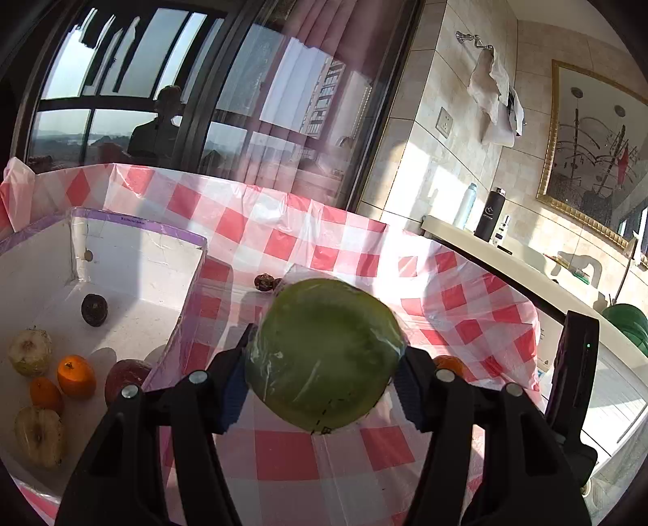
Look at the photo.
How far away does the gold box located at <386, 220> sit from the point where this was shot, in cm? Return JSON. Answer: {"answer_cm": null}
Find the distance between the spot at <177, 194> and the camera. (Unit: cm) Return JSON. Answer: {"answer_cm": 41}
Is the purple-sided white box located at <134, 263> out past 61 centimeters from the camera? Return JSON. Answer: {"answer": false}
